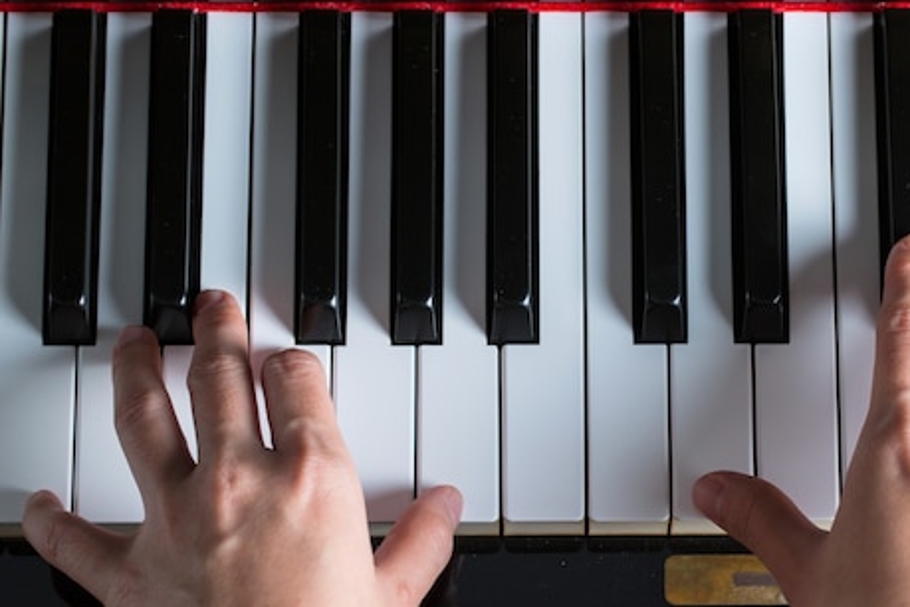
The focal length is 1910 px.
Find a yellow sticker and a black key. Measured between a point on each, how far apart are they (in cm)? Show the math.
Yellow sticker: at (718, 582), depth ≈ 52.9 cm
Black key: at (72, 177), depth ≈ 52.9 cm
Offset across the image ≈ 21.2 cm
Depth offset = 52.9 - 52.9 = 0.0 cm
Distance = √(offset across the image² + depth offset²) = √(21.2² + 0.0²) = 21.2 cm
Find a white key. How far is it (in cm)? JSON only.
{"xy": [562, 310], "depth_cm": 53.1}
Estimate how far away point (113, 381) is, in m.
0.519
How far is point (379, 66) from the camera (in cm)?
53.8
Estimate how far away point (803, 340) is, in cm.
53.3
